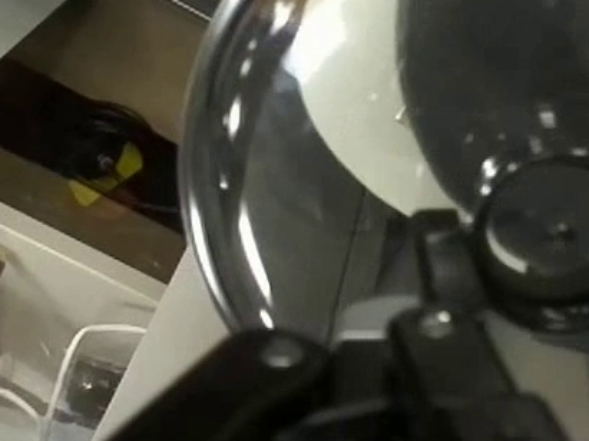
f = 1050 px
How far away does the spot at (138, 45) sit from the point where this was shot (centimetres)? Tell me briefly. The camera sees the spot at (138, 45) at a depth of 103.7 cm.
What distance separates the spot at (280, 301) from the camera (centimetres)? Tell me briefly. The camera is separated from the spot at (280, 301) by 17.9 cm.
Is it the case that the spot at (139, 394) lies farther from the camera than the spot at (535, 103)? Yes.
